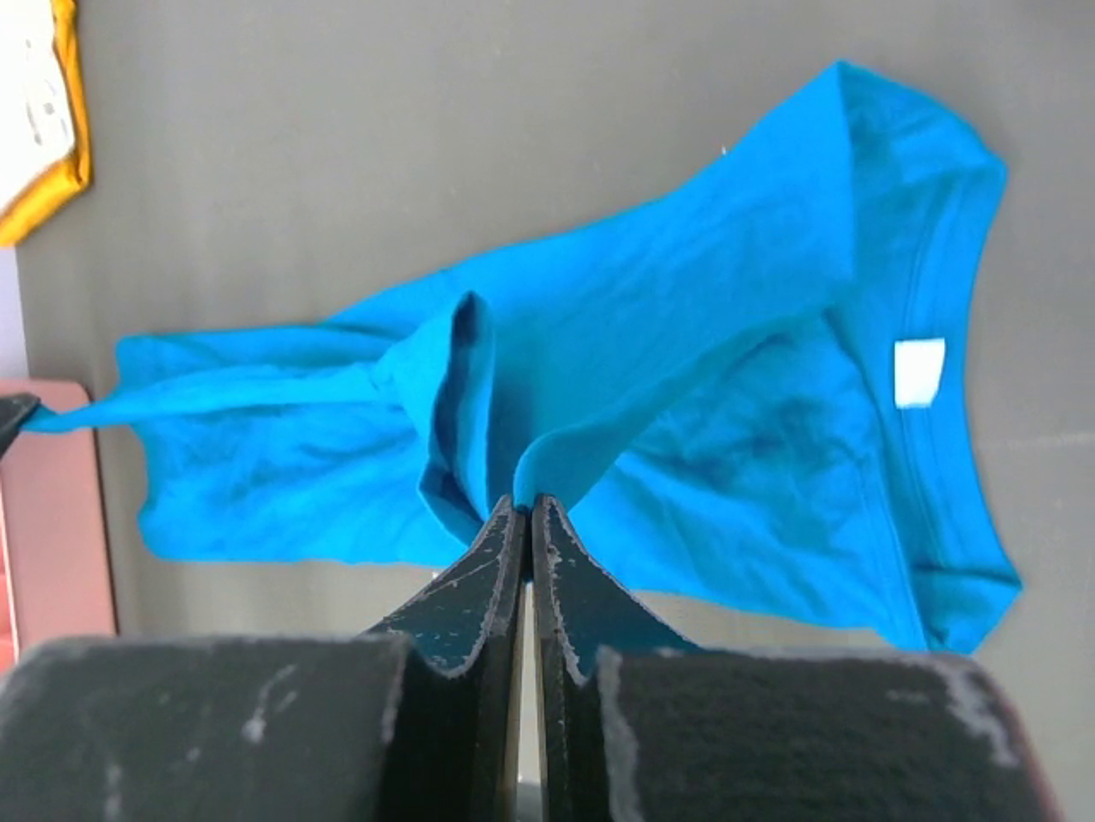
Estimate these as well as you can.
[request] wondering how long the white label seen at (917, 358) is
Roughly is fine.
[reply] Looks like 27 millimeters.
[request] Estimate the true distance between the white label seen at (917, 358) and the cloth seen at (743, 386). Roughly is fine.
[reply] Roughly 70 millimeters.
